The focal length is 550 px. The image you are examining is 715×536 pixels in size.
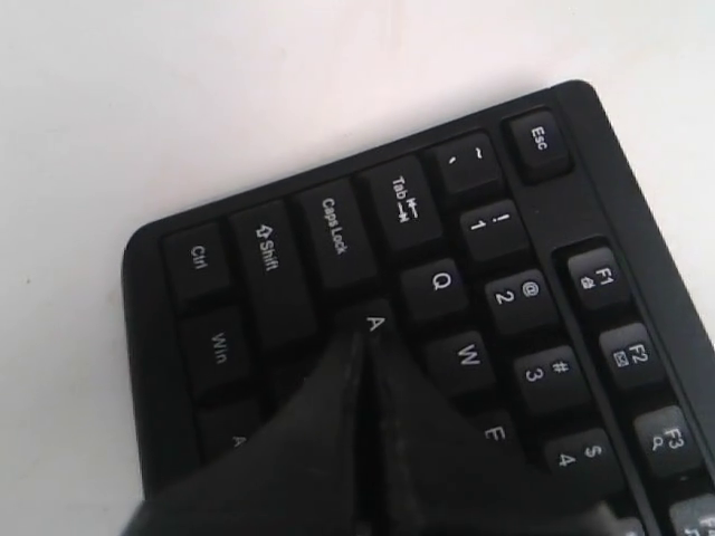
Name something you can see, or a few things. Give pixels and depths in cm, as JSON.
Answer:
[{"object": "key", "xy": [374, 322], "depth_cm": 13.8}]

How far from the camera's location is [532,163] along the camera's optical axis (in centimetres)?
14.1

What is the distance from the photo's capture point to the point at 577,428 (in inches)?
4.96

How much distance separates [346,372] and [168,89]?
13.0cm

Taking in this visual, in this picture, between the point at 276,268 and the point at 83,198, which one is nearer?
the point at 276,268

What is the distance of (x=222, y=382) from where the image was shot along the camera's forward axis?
14.0 centimetres

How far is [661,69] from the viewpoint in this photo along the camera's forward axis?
0.548 ft

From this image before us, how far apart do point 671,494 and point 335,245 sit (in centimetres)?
9.4

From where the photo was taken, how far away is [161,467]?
0.463 feet

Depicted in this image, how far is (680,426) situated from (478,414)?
0.143 feet

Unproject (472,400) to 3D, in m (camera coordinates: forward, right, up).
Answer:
(0.130, 0.027, -0.037)

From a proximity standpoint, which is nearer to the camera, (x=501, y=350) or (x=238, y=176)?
(x=501, y=350)

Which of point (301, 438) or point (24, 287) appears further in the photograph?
point (24, 287)

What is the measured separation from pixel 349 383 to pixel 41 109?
156 mm

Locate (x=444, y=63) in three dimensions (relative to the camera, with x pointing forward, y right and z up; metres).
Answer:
(0.175, 0.028, 0.058)

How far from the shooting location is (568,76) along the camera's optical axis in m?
0.170

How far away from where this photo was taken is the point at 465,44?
0.577 ft

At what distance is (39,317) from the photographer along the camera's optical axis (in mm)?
168
